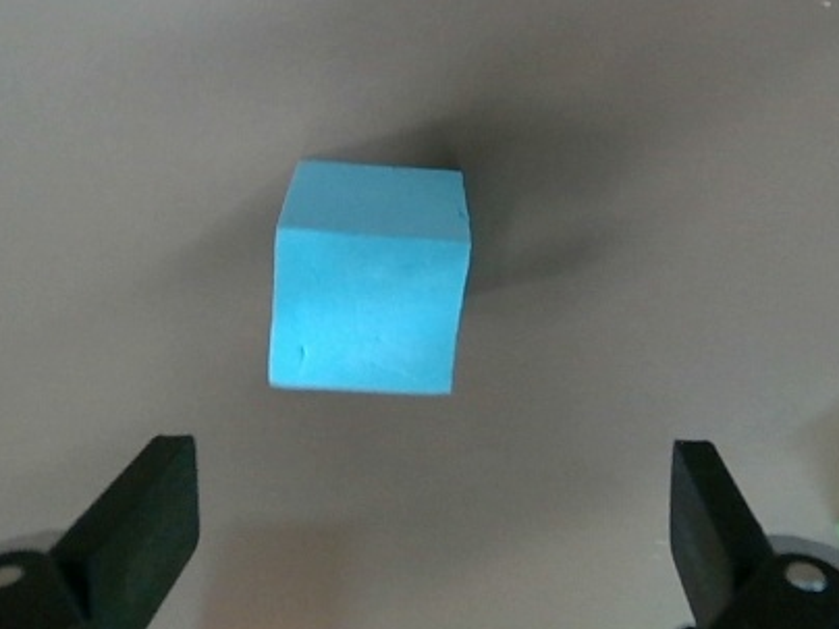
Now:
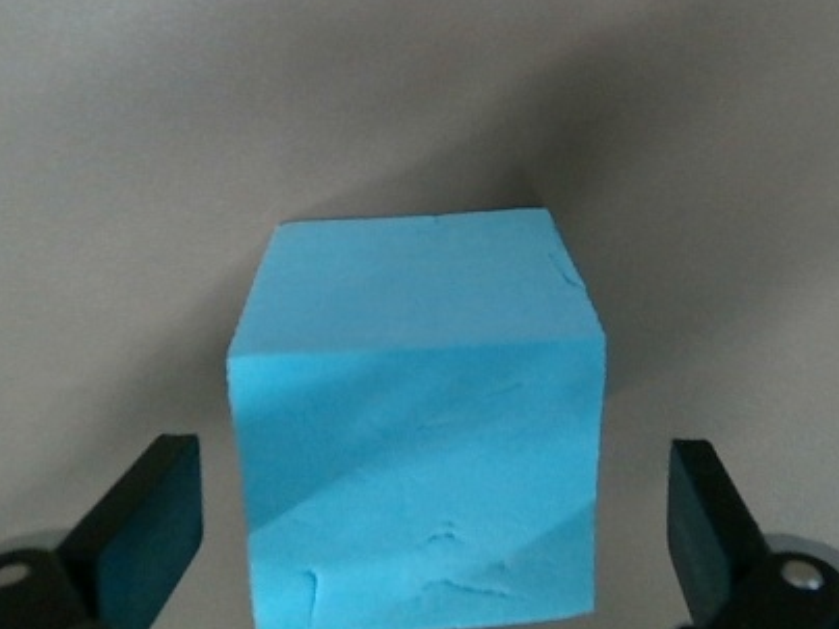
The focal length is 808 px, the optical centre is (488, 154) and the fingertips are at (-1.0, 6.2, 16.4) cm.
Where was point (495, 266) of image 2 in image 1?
[423, 201]
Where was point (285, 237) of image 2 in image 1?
[304, 168]
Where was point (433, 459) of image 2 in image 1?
[374, 296]
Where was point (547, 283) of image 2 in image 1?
[449, 213]
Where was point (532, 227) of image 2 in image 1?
[450, 181]
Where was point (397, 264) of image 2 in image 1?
[369, 192]
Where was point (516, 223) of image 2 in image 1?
[441, 178]
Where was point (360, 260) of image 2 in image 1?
[348, 186]
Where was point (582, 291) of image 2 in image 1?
[466, 220]
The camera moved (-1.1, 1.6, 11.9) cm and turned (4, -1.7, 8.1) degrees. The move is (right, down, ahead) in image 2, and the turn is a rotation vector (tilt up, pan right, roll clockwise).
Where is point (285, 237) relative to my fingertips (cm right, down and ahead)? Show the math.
In image 1: (304, 168)
Lens distortion: small
Corrected for the turn = (304, 168) rotated by (-4, 1.7, -8.1) degrees = (336, 248)
Shift in x = 336 - 285 = 51 px
Pixels from centre = 336 - 488 = -152 px
Depth = (focal length * move right - pixels from centre * move ahead) / shift = (808 * (-1.1) - (-152) * 11.9) / 51 = (-888.8 - (-1808.8)) / 51 = 920 / 51 = 18.0 cm
Right of the camera = (x - centre x) * depth / focal length = (285 - 488) * 18.0 / 808 = -4.5 cm
Down from the camera = (y - centre y) * depth / focal length = (237 - 154) * 18.0 / 808 = 1.8 cm
From the fingertips = (right, down, depth) - fingertips = (-4.5, 1.8, 18.0) - (-1.0, 6.2, 16.4) = (-3.5, -4.4, 1.6) cm
If I closed now, would that point be between the fingertips? no
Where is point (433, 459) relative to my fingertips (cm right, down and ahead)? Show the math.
In image 1: (374, 296)
Lens distortion: small
Corrected for the turn = (374, 296) rotated by (-4, 1.7, -8.1) degrees = (422, 367)
Shift in y = 367 - 459 = -92 px
Pixels from centre = 367 - 154 = 213 px
Depth = (focal length * move down - pixels from centre * move ahead) / shift = (808 * 1.6 - 213 * 11.9) / (-92) = (1292.8 - 2534.7) / (-92) = -1241.9 / (-92) = 13.5 cm
Right of the camera = (x - centre x) * depth / focal length = (433 - 488) * 13.5 / 808 = -0.9 cm
Down from the camera = (y - centre y) * depth / focal length = (459 - 154) * 13.5 / 808 = 5.1 cm
From the fingertips = (right, down, depth) - fingertips = (-0.9, 5.1, 13.5) - (-1.0, 6.2, 16.4) = (0.1, -1.1, -2.9) cm
If I closed now, would that point be between the fingertips? maybe
